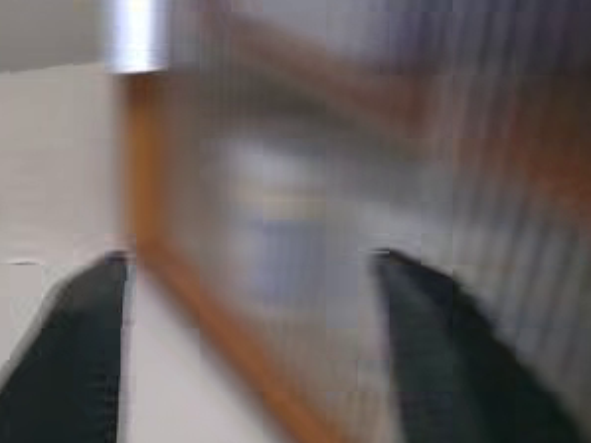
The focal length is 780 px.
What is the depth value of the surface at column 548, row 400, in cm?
Around 7.9 cm
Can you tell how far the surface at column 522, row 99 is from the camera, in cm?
Around 19.1 cm
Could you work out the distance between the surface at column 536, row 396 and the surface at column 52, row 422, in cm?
Around 4.7 cm
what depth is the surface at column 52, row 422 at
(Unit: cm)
Around 6.9 cm
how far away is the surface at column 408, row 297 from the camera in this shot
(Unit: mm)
Around 96 mm
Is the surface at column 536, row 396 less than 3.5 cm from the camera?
No
